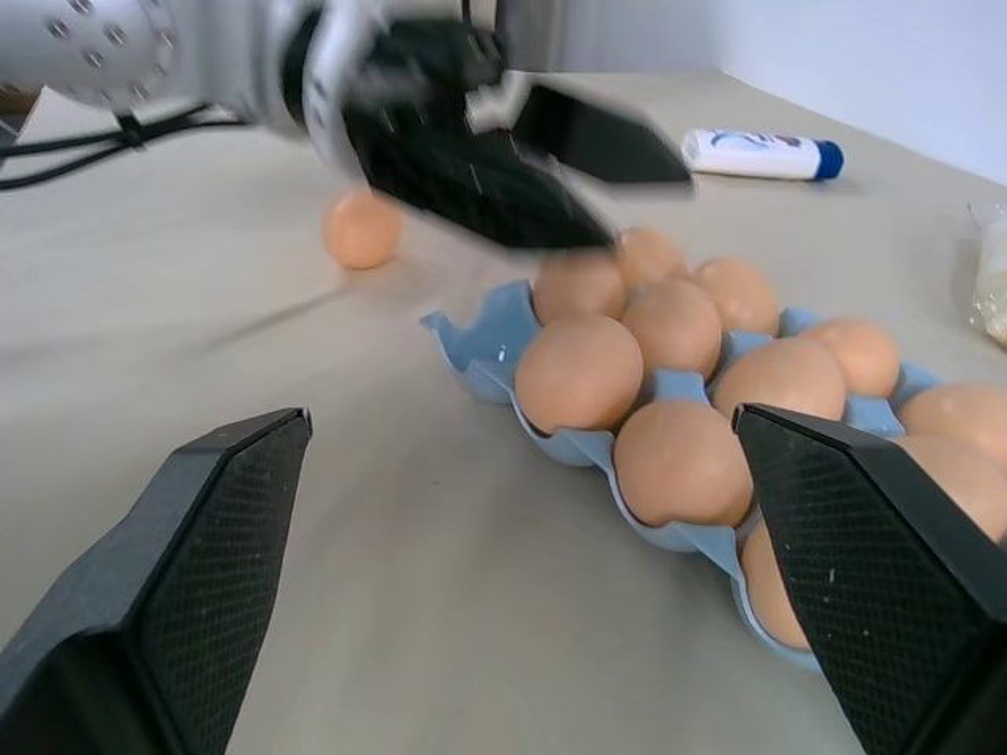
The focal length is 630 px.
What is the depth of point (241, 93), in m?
0.22
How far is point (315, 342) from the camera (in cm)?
28.5
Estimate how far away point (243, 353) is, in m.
0.27
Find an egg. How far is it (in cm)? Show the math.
Location: (680, 456)
Endpoints: (683, 400), (683, 521)
Size in the image = 521 − 400 = 121 px
Physical size ≈ 3.7 cm
Depth = focal length × physical size ÷ size in the image = 630 × 3.7 ÷ 121 = 19.3 cm
